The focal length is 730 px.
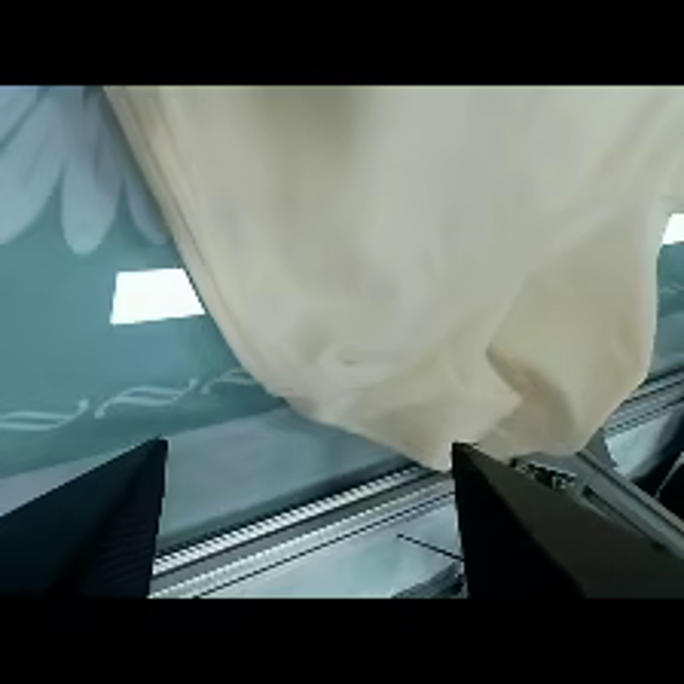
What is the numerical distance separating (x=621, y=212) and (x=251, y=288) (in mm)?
187

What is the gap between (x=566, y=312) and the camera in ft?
1.104

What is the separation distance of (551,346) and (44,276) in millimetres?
233

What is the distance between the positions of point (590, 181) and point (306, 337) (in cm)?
14.0

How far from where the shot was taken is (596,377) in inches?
13.71

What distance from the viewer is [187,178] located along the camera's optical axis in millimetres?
185

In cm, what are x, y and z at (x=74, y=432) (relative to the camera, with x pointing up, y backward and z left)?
(-2.3, -21.7, 7.2)

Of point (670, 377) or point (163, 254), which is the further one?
point (670, 377)

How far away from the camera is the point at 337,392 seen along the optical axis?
0.270m

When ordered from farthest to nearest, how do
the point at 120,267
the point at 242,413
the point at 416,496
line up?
the point at 416,496 → the point at 242,413 → the point at 120,267

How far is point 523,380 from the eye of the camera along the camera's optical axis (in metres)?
0.337

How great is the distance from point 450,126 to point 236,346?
94mm

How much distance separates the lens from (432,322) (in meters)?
0.276

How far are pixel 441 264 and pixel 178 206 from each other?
10.8cm

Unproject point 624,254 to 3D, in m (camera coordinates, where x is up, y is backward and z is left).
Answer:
(0.045, -0.330, -0.138)

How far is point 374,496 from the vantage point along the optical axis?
1.146 feet

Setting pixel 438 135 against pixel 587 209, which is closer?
pixel 438 135

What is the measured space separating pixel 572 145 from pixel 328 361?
0.122 m

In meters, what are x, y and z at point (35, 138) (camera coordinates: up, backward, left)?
(0.048, -0.163, 0.063)

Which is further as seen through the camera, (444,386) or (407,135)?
(444,386)

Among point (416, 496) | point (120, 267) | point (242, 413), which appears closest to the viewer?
point (120, 267)

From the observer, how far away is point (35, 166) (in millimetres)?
167

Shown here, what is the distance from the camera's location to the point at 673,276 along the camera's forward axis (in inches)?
15.97
